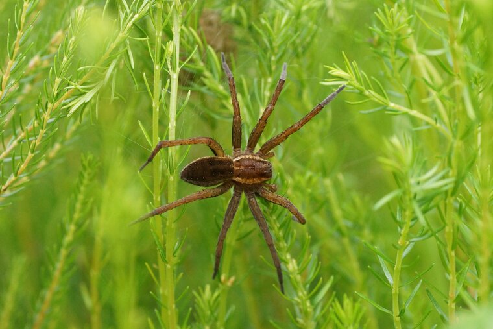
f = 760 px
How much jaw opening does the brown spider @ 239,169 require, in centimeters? about 4.3 cm
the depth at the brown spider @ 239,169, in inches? about 5.9 in
